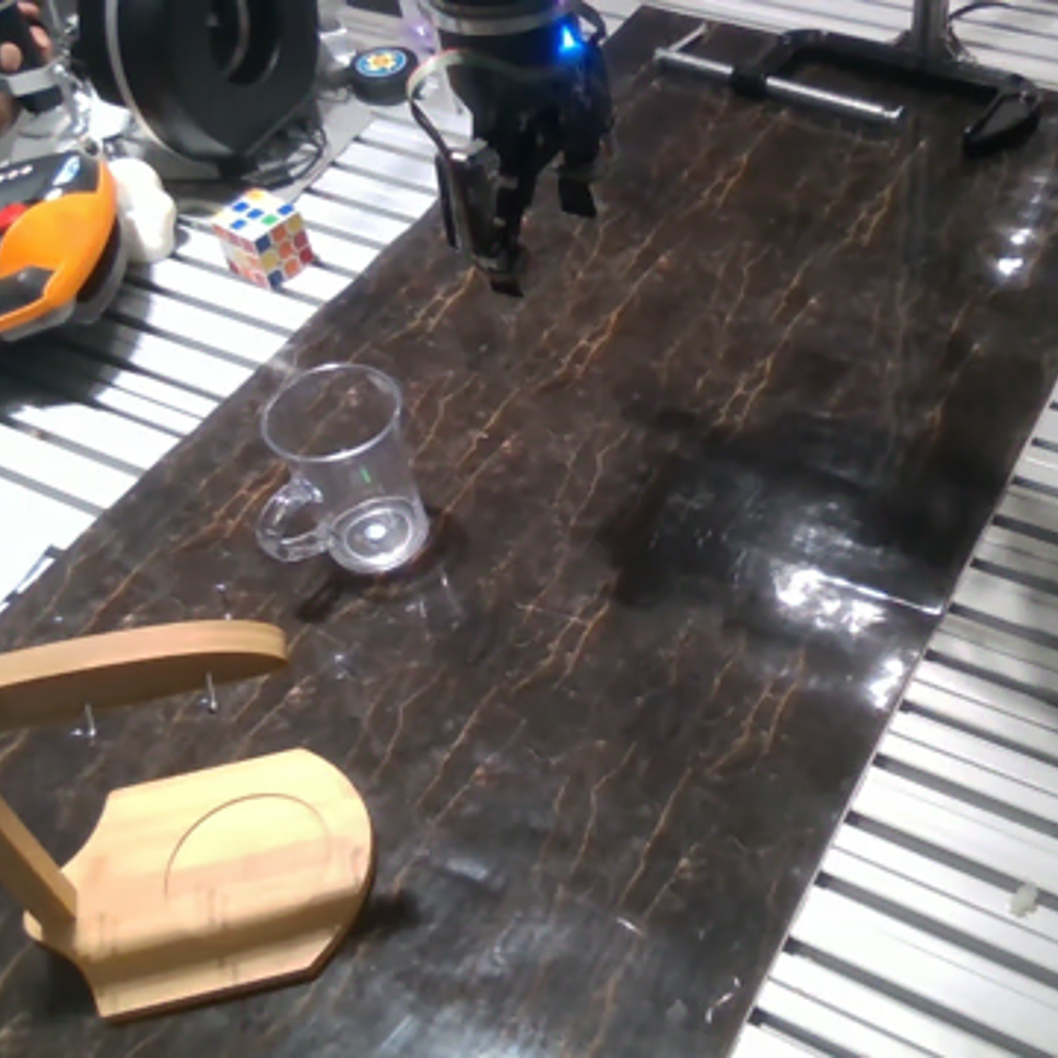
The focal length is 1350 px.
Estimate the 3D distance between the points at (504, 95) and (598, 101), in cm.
10.7
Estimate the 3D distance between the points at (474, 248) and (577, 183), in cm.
11.8
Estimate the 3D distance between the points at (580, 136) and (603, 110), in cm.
3.5
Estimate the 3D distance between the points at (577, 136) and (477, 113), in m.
0.079
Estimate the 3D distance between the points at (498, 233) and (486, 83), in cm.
8.5
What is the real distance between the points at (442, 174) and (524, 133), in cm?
5.5
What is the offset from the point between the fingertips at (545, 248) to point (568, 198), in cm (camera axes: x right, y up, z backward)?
1.2, 3.6, -2.1
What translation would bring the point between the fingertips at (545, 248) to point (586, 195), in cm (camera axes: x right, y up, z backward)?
2.4, 3.6, -1.3
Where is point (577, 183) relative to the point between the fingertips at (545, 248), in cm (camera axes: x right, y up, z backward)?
1.9, 4.2, -0.9
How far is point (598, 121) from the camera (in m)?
0.820
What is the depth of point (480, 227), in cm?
73.6
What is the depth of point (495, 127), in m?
0.726
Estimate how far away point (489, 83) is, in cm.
70.7
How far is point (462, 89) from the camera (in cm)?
71.9
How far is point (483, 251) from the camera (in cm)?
74.6
